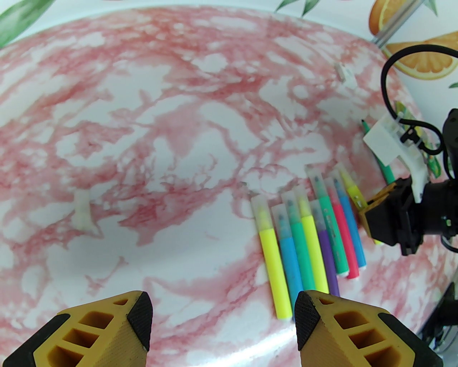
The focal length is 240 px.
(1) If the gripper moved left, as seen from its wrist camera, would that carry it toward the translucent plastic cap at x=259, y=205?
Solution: no
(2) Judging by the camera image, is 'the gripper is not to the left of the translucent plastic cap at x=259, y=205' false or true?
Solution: false
